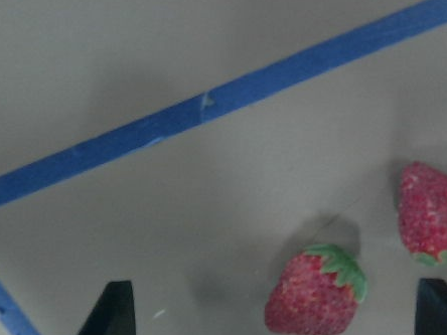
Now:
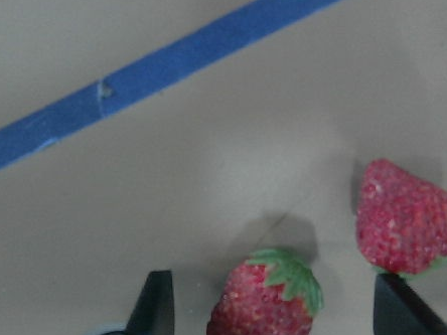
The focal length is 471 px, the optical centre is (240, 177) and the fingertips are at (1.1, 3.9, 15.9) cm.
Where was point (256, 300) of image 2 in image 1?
[313, 284]
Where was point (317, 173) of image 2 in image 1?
[367, 181]
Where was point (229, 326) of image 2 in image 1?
[286, 306]
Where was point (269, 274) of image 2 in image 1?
[324, 263]
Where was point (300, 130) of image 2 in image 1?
[358, 144]
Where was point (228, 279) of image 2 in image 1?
[286, 267]
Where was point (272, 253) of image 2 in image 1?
[326, 246]
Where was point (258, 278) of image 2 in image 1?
[315, 266]
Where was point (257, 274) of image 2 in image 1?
[314, 263]
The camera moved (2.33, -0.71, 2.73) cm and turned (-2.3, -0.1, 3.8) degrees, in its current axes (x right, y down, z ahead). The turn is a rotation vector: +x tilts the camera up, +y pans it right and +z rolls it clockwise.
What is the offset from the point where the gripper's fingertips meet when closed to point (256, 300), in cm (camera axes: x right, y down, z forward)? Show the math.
Same point in image 1: (313, 284)
Lens distortion: small
Without the rotation = (313, 284) rotated by (2.3, 0.1, -3.8) degrees = (320, 259)
Shift in x = 320 - 256 = 64 px
Pixels from centre = 320 - 240 = 80 px
Depth = (focal length * move right - pixels from centre * move ahead) / shift = (471 * 2.33 - 80 * 2.73) / 64 = (1097.43 - 218.4) / 64 = 879.03 / 64 = 13.7 cm
Right of the camera = (x - centre x) * depth / focal length = (256 - 240) * 13.7 / 471 = 0.5 cm
Down from the camera = (y - centre y) * depth / focal length = (300 - 177) * 13.7 / 471 = 3.6 cm
Offset = (right, down, depth) - fingertips = (0.5, 3.6, 13.7) - (1.1, 3.9, 15.9) = (-0.6, -0.3, -2.2) cm
Between the fingers? yes
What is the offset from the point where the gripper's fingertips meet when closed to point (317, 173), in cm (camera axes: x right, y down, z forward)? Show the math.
Same point in image 1: (367, 181)
Lens distortion: small
Without the rotation = (367, 181) rotated by (2.3, 0.1, -3.8) degrees = (367, 154)
Shift in x = 367 - 317 = 50 px
Pixels from centre = 367 - 240 = 127 px
Depth = (focal length * move right - pixels from centre * move ahead) / shift = (471 * 2.33 - 127 * 2.73) / 50 = (1097.43 - 346.71) / 50 = 750.72 / 50 = 15.0 cm
Right of the camera = (x - centre x) * depth / focal length = (317 - 240) * 15.0 / 471 = 2.5 cm
Down from the camera = (y - centre y) * depth / focal length = (173 - 177) * 15.0 / 471 = -0.1 cm
Offset = (right, down, depth) - fingertips = (2.5, -0.1, 15.0) - (1.1, 3.9, 15.9) = (1.4, -4.0, -0.9) cm
Between the fingers? no
